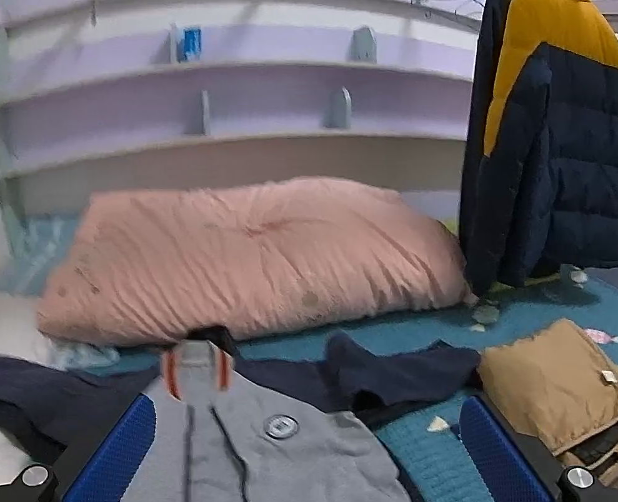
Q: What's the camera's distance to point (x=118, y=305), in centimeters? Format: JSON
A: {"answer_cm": 68.5}
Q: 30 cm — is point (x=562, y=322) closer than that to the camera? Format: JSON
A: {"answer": false}
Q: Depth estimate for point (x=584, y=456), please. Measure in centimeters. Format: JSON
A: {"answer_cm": 39.6}
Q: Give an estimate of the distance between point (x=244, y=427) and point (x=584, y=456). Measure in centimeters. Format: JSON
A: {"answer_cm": 53.4}
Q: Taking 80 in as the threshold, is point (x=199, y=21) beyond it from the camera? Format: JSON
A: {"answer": false}
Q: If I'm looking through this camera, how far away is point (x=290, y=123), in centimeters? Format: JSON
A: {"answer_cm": 128.4}
